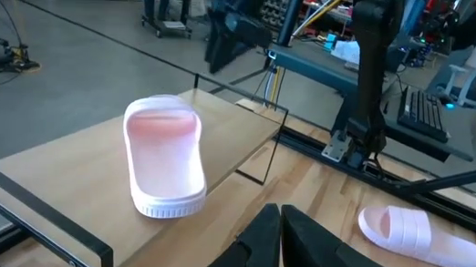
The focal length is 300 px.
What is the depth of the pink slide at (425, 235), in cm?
57.6
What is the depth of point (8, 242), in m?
0.40
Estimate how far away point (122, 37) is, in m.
3.98
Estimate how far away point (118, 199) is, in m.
0.32
